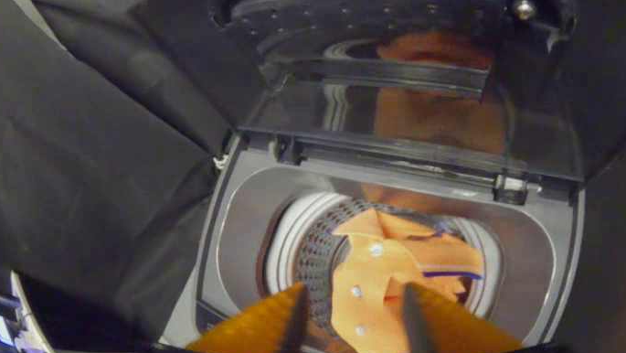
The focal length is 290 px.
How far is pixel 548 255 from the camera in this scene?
16.7 centimetres

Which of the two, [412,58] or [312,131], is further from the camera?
[312,131]

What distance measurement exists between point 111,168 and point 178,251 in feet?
1.962

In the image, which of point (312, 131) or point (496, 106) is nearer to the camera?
point (496, 106)

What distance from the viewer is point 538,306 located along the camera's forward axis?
157 mm

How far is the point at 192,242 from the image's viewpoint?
130.4 cm

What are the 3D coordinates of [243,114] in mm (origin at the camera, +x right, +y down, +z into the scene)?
(-69, -68, 278)

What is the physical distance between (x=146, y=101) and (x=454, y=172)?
0.907 metres

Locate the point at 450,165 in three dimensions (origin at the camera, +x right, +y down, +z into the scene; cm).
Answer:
(10.7, -1.0, 21.3)

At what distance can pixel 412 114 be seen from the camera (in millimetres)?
183

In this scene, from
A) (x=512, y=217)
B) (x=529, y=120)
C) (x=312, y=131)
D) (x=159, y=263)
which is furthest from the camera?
(x=159, y=263)

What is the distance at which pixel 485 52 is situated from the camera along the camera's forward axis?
11.3cm

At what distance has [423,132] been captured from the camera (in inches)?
7.71

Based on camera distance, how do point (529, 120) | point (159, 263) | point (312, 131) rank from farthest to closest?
point (159, 263)
point (312, 131)
point (529, 120)

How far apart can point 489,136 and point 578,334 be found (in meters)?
0.191

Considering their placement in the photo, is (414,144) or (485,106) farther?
(414,144)

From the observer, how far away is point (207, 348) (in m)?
0.081

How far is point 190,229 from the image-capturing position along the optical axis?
1.257 m

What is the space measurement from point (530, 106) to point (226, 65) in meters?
0.218

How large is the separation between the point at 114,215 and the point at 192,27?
1066 millimetres

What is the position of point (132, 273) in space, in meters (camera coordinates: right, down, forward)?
(-0.863, 0.510, 1.104)

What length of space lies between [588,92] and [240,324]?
0.211m

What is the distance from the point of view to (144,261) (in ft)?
3.722
